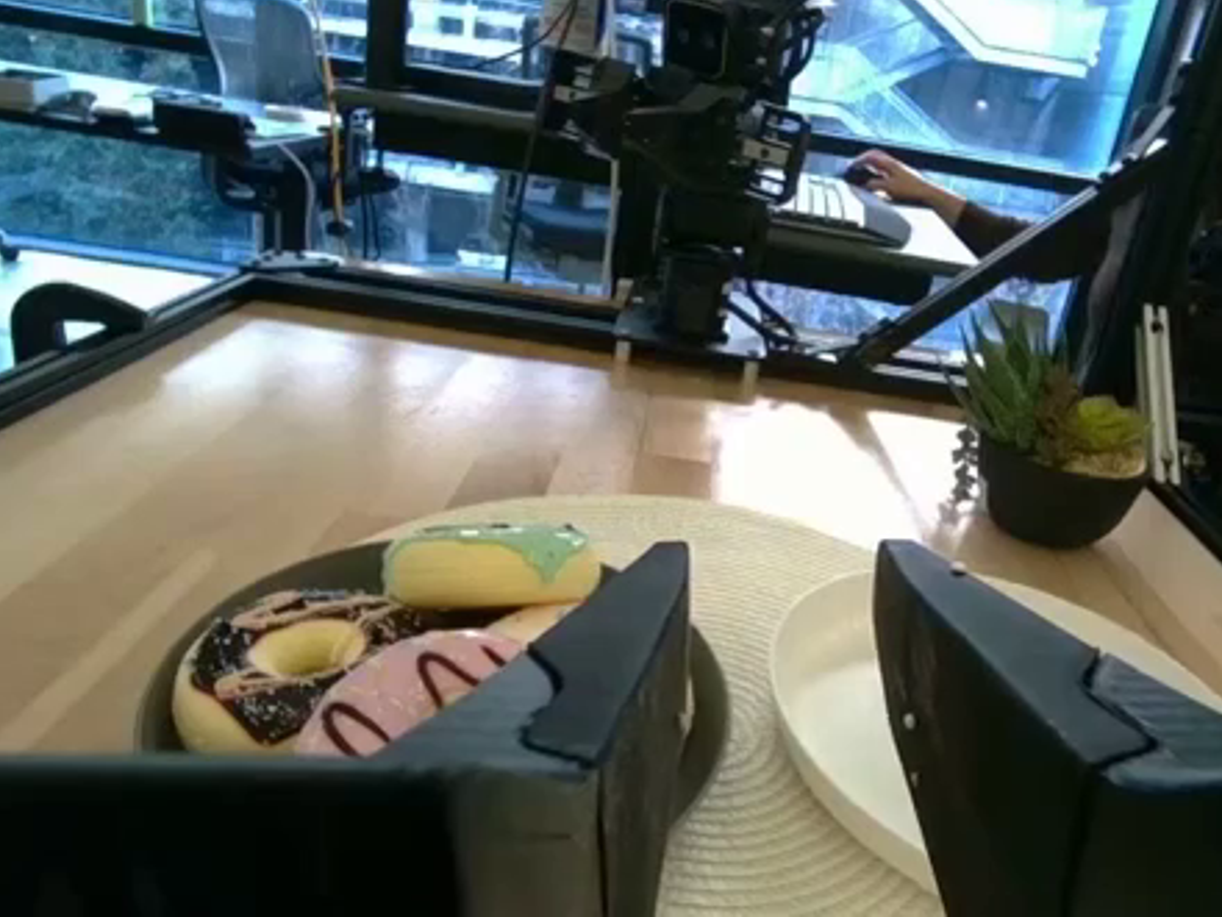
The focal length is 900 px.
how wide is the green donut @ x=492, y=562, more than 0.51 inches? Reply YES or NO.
YES.

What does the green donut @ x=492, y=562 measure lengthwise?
Roughly 80 millimetres.

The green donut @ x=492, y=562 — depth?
Roughly 327 millimetres.

